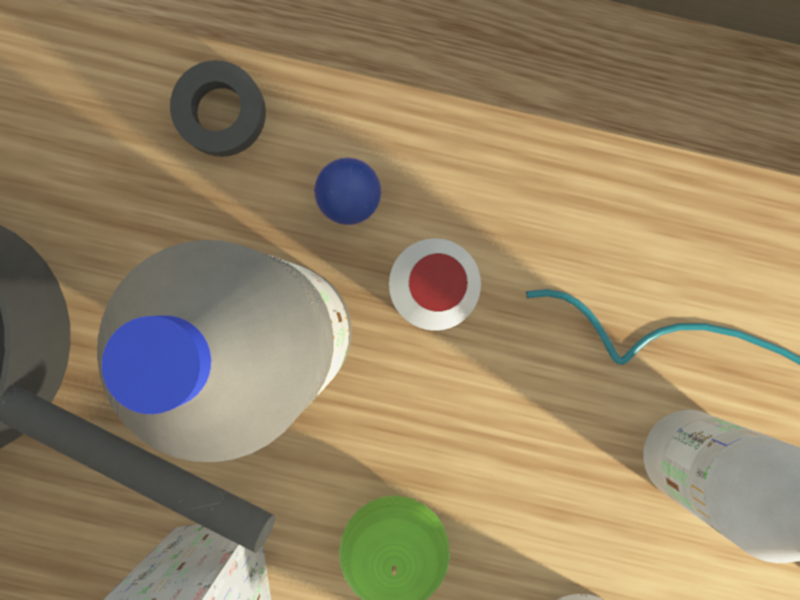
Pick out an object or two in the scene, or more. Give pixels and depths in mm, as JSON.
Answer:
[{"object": "ball", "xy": [347, 191], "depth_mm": 534}]

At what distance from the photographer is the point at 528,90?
1.221m

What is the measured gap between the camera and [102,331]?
0.337 m

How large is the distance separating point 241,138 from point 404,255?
0.154 metres

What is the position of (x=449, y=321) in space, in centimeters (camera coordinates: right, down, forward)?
(2.7, 1.2, 47.4)

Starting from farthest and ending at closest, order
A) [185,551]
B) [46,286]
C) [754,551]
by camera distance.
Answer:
[46,286], [185,551], [754,551]

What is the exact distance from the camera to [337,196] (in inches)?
21.07

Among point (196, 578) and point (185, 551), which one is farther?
point (185, 551)

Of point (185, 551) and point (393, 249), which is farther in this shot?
point (393, 249)

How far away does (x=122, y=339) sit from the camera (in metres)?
0.265

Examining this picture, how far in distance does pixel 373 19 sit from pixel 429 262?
0.868 meters

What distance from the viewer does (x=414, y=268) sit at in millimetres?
440

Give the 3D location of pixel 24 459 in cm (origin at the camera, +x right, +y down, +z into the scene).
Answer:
(-24.9, 10.6, 57.6)

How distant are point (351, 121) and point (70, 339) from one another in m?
0.236

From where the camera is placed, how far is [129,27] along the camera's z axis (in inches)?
22.72

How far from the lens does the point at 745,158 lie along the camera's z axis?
1.220m

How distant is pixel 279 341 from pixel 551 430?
11.88 inches

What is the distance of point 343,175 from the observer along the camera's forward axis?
0.535 meters
